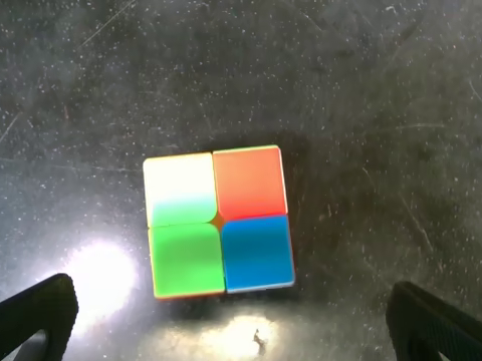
Q1. What depth would a depth sensor at the camera report for the cube at pixel <218, 223>?
A1. 120 mm

